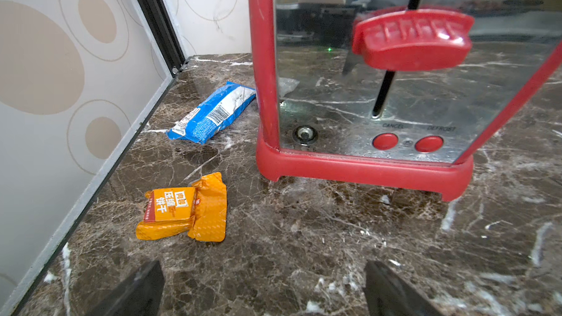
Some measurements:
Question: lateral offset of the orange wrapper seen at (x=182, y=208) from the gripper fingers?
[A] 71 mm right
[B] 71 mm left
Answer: [B]

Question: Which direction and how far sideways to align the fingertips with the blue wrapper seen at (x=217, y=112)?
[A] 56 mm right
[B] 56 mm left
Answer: [B]

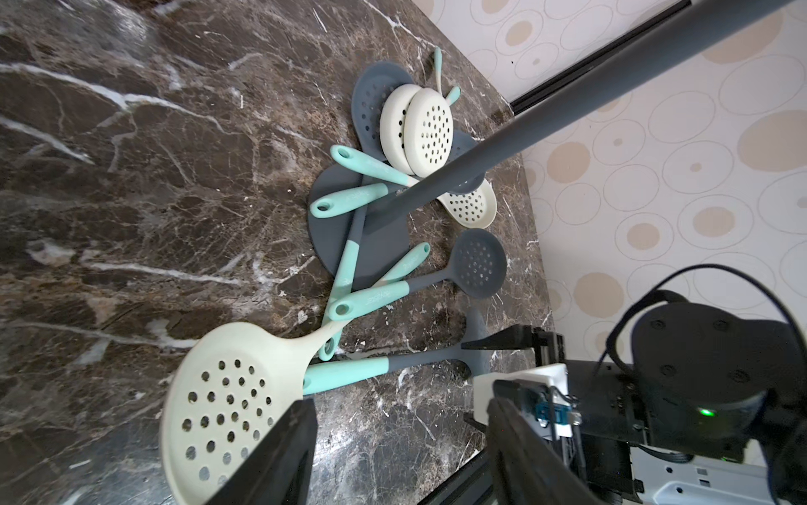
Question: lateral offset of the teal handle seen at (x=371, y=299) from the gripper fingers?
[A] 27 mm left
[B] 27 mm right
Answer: [A]

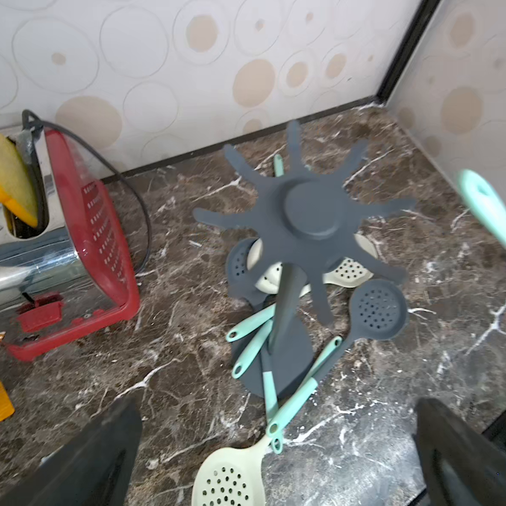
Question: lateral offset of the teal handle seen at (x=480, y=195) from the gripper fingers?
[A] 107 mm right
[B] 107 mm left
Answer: [A]

